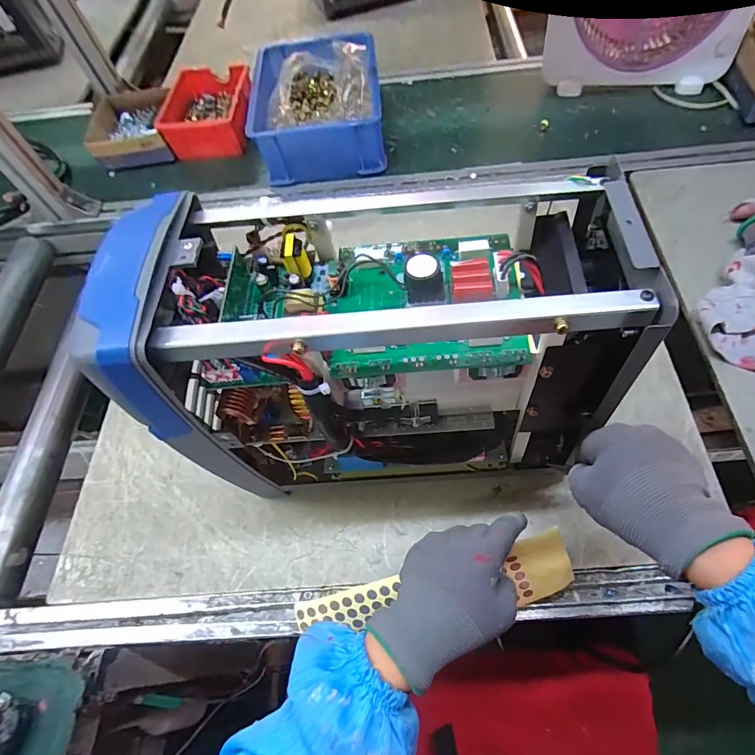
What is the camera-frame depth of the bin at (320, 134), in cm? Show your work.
Edges: (314, 38), (314, 183)
True size across the view ≈ 25.2 cm
Size in pixels = 183 - 38 = 145 px
Focal length ≈ 410 px
Distance from the camera = focal length * true size / size in pixels = 410 * 25.2 / 145 = 71.3 cm
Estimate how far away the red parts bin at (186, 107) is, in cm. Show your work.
Edges: (202, 68), (202, 160)
True size across the view ≈ 17.1 cm
Size in pixels = 160 - 68 = 92 px
Distance from the camera = focal length * true size / size in pixels = 410 * 17.1 / 92 = 76.2 cm
